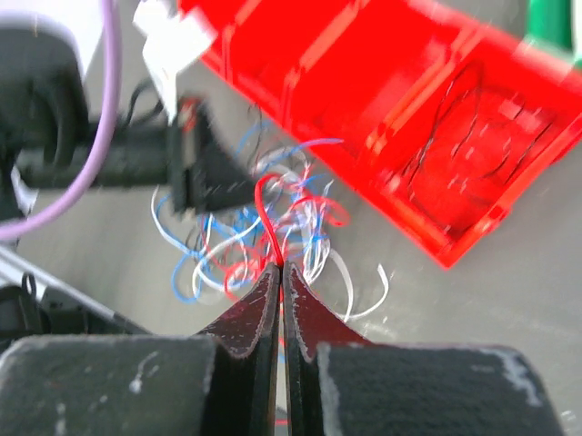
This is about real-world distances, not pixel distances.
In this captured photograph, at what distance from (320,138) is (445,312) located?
8.68 inches

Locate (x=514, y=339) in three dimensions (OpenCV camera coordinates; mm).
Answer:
(205, 108, 323)

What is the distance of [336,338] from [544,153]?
0.939 ft

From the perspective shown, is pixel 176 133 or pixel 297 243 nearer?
pixel 176 133

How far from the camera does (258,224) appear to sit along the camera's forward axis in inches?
17.74

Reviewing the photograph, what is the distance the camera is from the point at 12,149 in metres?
0.24

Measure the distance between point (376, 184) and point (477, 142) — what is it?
0.384 ft

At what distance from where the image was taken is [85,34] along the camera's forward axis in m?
0.69

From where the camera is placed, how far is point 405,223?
345 mm

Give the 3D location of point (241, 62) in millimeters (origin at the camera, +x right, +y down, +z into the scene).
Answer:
(-64, -206, 459)

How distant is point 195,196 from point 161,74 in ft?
0.32

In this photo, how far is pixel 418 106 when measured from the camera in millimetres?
319

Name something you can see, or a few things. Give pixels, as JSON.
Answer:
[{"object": "black wire", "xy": [436, 113]}, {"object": "red cable", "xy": [258, 195]}]

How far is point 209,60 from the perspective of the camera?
1.630ft

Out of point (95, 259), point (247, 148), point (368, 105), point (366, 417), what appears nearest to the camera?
point (366, 417)

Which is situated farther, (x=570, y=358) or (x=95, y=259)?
(x=95, y=259)

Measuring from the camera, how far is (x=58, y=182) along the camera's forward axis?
26.3cm

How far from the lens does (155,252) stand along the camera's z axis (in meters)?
0.51
